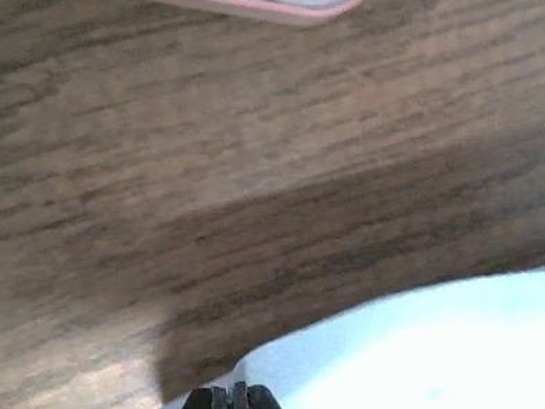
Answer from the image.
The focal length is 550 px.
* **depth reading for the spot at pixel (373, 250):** 13.8 centimetres.
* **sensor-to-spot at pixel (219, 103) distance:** 12.4 centimetres.
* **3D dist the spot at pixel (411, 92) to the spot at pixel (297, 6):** 4.0 centimetres.
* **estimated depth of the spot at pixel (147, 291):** 12.6 centimetres.
